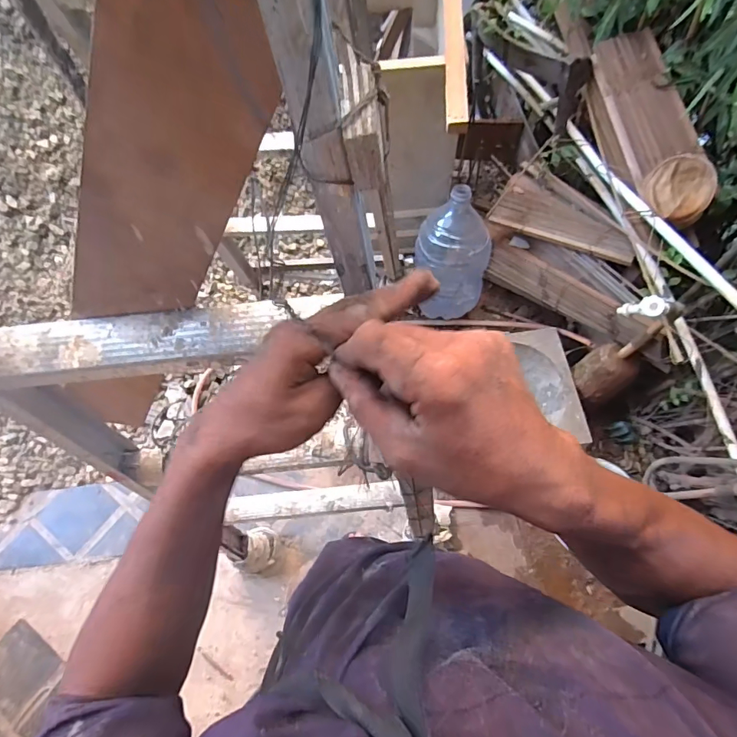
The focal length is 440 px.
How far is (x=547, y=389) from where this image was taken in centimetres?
147.2

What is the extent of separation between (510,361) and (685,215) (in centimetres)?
114.0

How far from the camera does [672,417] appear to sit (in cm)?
139.0

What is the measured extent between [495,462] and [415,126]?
1326mm

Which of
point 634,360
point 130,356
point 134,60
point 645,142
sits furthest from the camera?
point 634,360

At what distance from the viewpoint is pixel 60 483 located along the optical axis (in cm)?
152.1

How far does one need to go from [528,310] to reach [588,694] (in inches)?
61.91

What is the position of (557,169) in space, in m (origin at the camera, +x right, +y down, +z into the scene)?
(0.616, -0.642, 1.434)

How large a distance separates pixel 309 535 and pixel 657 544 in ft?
4.152

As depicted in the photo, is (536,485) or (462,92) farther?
(462,92)

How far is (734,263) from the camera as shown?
1.070 m

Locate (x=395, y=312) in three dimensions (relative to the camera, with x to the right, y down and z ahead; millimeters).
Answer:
(16, -32, 257)

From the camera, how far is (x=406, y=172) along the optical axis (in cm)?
142.0

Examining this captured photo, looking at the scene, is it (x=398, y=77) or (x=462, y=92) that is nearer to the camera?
(x=462, y=92)

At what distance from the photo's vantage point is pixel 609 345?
4.183 feet

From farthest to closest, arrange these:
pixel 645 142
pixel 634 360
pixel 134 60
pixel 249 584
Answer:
1. pixel 249 584
2. pixel 634 360
3. pixel 645 142
4. pixel 134 60

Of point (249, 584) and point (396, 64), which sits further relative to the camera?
point (249, 584)

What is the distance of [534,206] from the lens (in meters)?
1.450

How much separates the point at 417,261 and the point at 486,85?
98.6 cm

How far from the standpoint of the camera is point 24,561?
1.449 m

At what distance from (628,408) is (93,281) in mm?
1627

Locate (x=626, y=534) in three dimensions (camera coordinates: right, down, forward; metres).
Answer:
(0.153, 0.099, 0.250)

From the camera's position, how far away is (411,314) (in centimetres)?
167.4
